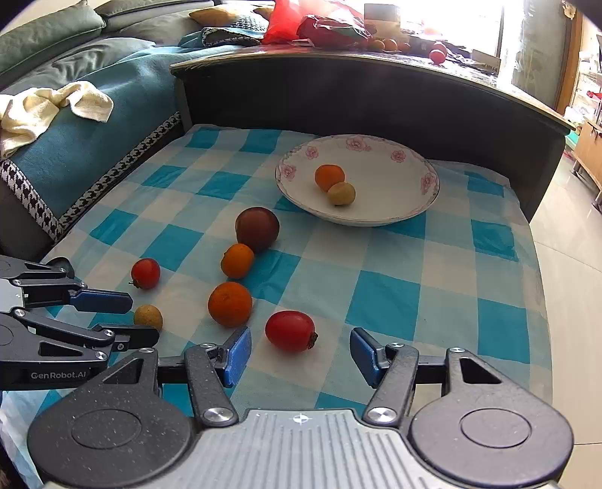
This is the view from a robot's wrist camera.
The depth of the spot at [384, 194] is 30 cm.
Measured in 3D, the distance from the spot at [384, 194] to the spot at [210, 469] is 31 cm.
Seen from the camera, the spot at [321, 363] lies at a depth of 19 cm.
